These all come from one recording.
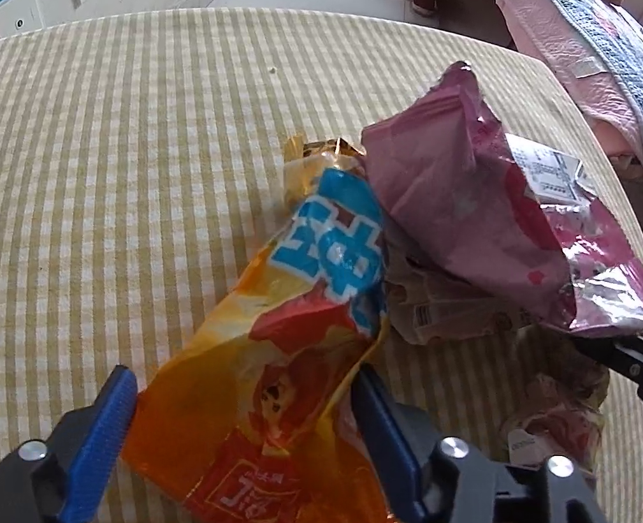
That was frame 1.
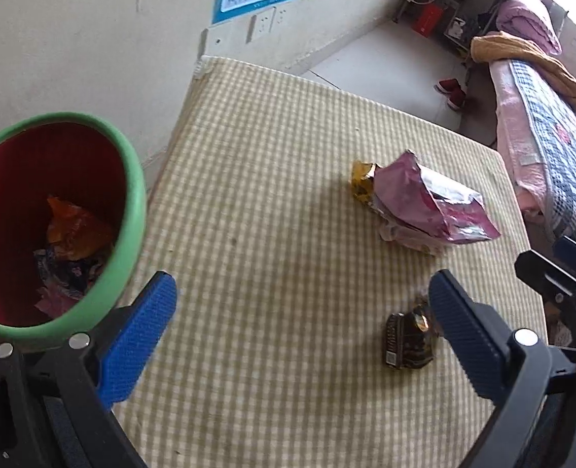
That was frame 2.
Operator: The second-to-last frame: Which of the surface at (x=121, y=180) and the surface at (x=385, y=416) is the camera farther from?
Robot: surface at (x=121, y=180)
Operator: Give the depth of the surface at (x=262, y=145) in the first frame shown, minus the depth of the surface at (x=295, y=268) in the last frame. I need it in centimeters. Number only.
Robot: -10.1
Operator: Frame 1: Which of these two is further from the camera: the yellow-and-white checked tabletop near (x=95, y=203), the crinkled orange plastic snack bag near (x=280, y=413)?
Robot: yellow-and-white checked tabletop
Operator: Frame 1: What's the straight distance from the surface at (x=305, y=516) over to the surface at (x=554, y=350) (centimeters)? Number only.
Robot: 16.2
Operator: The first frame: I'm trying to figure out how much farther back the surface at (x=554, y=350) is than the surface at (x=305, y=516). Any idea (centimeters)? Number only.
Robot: 8.7
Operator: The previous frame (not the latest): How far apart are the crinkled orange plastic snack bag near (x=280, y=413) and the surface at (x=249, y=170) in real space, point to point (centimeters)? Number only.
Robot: 12.1
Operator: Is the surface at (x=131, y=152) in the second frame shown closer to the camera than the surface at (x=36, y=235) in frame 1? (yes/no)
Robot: No.
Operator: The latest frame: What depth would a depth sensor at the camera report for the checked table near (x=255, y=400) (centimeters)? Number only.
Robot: 23.1
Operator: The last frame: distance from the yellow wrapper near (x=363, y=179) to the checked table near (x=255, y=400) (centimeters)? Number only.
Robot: 24.1
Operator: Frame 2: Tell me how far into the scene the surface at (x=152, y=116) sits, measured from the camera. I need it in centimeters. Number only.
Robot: 60.5
